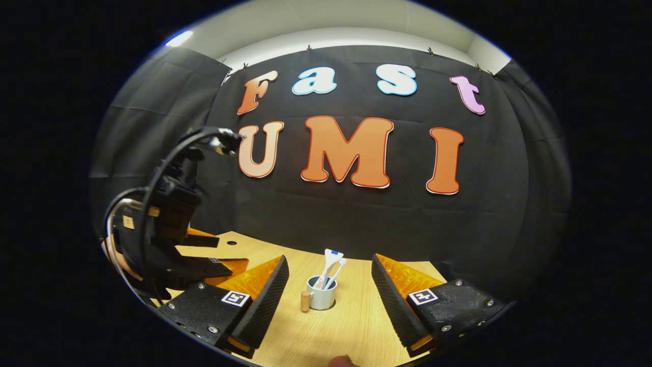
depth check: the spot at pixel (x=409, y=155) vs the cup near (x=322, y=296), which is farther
The spot at pixel (x=409, y=155)

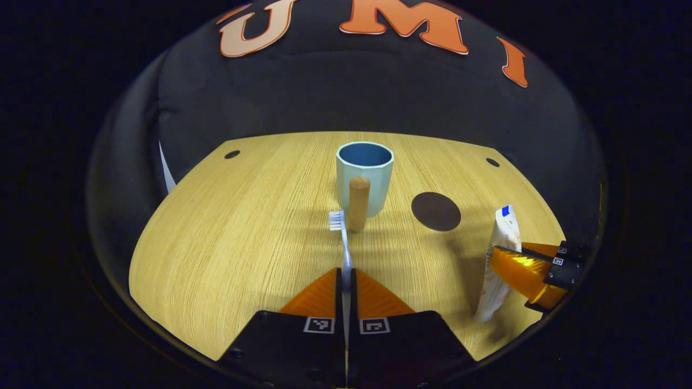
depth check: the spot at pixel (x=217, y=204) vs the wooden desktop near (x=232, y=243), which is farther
The spot at pixel (x=217, y=204)

